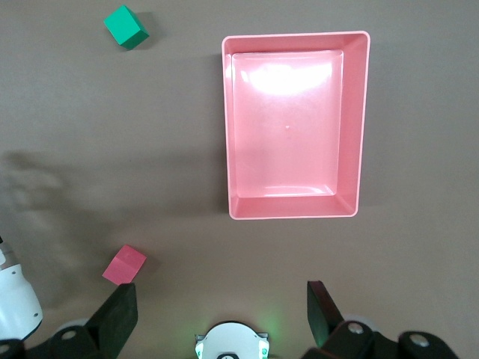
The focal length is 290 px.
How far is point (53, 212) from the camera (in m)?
0.66
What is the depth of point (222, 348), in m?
0.67
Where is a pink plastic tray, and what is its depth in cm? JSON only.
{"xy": [360, 117], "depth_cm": 51.1}
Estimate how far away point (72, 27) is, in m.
0.56
